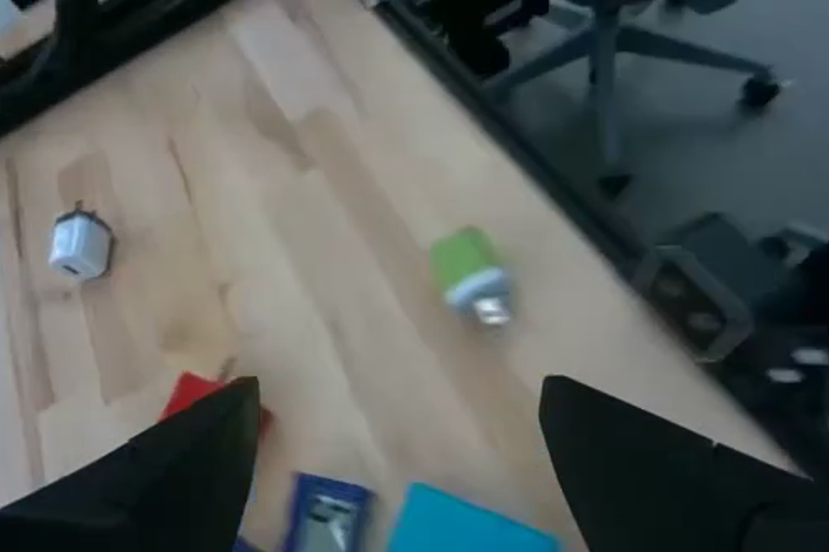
<question>The white plug — how far ahead of the fingertips along the approach axis?</question>
<answer>9.1 in.</answer>
<question>Does the white plug appear on the left or right relative to the tool tip?</question>
<answer>Left.</answer>
